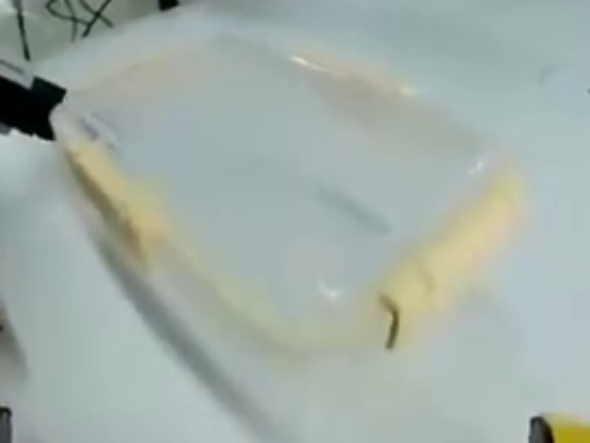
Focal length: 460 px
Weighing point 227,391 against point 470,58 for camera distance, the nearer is point 227,391.
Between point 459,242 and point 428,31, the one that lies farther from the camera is point 428,31.
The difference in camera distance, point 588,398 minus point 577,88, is -8.5 inches.
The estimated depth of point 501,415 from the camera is 5.8 inches.
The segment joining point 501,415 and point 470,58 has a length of 14.0 inches.
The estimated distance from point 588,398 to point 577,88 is 12.7 inches.
